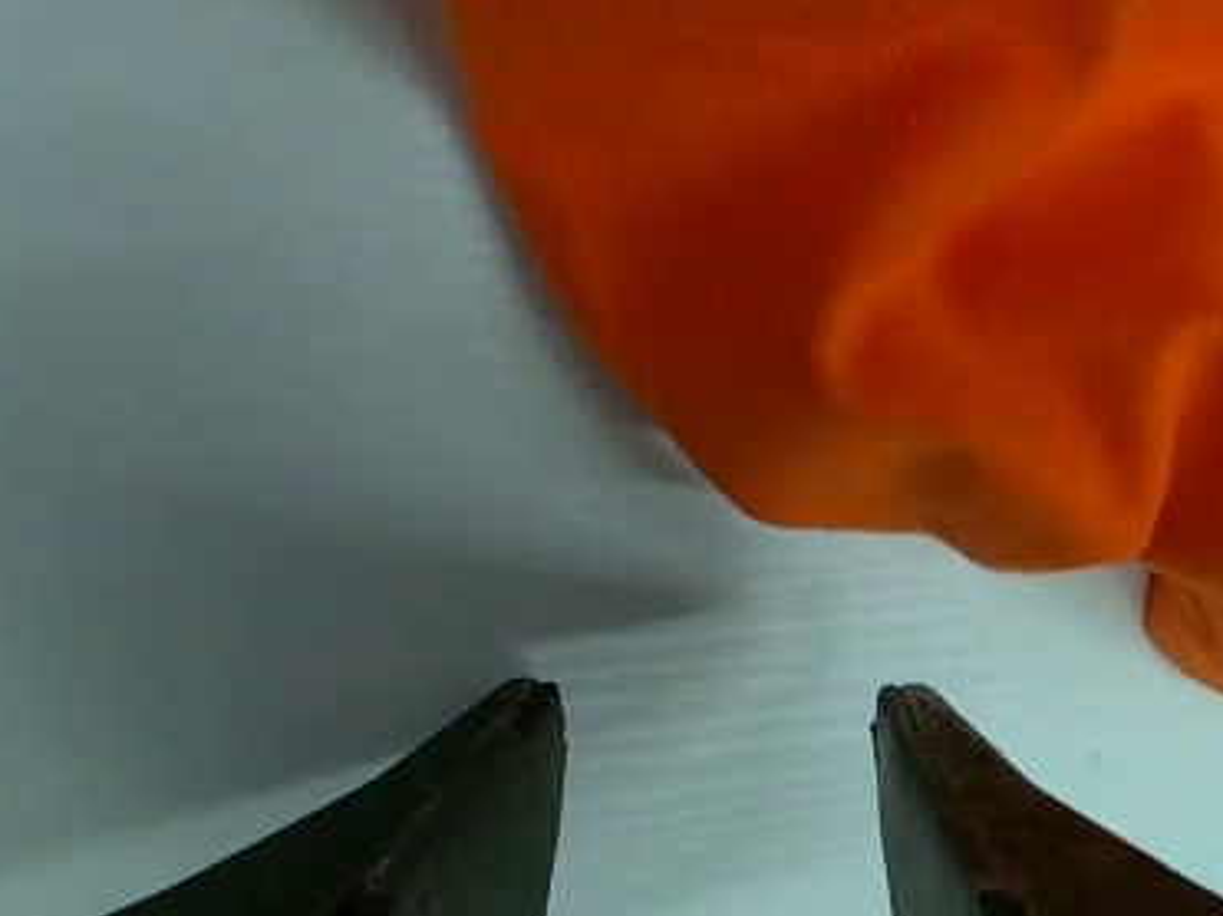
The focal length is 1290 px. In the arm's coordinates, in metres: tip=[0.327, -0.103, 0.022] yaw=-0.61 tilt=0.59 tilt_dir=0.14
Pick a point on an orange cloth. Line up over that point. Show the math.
Orange cloth: at (1194, 166)
Spot straight below the gripper: (671, 649)
Error right in the picture ≈ 0.054 m
Error up in the picture ≈ 0.057 m
Picture right, in the arm's axes = (cos(yaw), sin(yaw)) = (cos(-0.61), sin(-0.61)) = (0.820, -0.573)
Picture up, in the arm's axes = (-sin(yaw), cos(yaw)) = (0.573, 0.820)
Move = error right × picture right + error up × picture up = 0.054 × (0.820, -0.573) + 0.057 × (0.573, 0.820) = (0.077, 0.016) m
Target = tip + move = (0.327, -0.103) + (0.077, 0.016) = (0.404, -0.087) m
Distance to move = √(0.077² + 0.016²) = 0.079 m
Lined up before moving (within 0.02 m)? 0.079 ≥ 0.02, so no
